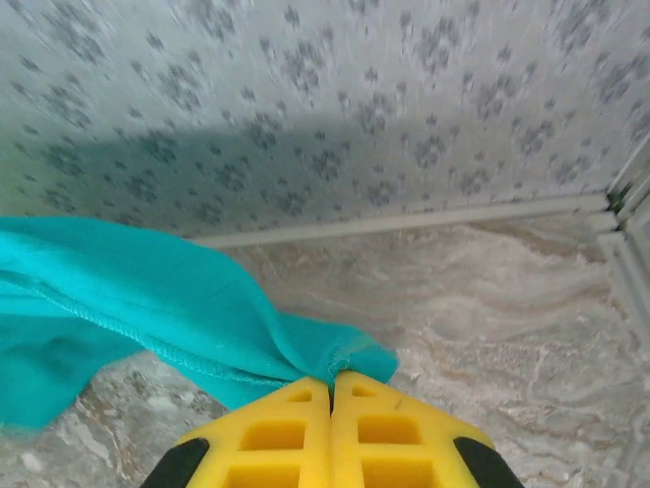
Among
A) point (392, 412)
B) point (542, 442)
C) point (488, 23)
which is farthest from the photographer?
point (542, 442)

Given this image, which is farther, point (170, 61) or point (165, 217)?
point (165, 217)

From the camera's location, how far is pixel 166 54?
1.096 feet

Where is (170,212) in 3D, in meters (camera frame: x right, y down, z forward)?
(-0.210, -0.042, 0.531)

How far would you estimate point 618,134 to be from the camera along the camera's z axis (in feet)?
1.401

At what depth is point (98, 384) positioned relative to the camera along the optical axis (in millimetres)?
476

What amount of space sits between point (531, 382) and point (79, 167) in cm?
54.3

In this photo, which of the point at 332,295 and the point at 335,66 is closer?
the point at 335,66

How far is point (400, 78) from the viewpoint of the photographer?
0.361 m

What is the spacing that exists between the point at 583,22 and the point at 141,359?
1.856 feet

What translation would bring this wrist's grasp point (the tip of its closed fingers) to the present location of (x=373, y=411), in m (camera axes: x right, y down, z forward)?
(0.008, -0.005, -0.021)

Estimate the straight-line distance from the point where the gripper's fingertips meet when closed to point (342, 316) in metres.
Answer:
0.379

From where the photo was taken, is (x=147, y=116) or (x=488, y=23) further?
(x=147, y=116)

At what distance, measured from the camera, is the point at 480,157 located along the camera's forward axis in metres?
0.453

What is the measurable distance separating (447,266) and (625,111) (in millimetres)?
240

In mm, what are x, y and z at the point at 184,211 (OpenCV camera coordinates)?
(-190, -43, 530)

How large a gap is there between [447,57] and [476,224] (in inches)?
8.87

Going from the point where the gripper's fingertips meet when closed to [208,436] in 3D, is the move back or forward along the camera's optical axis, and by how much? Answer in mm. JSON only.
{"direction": "back", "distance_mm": 28}

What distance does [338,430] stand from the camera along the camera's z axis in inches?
2.61

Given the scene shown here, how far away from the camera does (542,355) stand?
41.1 cm

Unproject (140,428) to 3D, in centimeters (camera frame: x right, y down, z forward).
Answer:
(-20.9, 20.7, 44.2)

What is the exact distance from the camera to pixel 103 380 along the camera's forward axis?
47.7 centimetres

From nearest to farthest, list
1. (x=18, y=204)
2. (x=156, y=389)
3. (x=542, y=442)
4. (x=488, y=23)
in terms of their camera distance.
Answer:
(x=488, y=23)
(x=542, y=442)
(x=156, y=389)
(x=18, y=204)

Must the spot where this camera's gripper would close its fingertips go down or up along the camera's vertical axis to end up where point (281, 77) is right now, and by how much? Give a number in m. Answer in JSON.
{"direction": "up", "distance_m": 0.186}

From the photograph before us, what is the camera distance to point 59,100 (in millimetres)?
371

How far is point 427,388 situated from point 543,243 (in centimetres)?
22.4

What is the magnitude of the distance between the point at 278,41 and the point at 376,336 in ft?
1.029
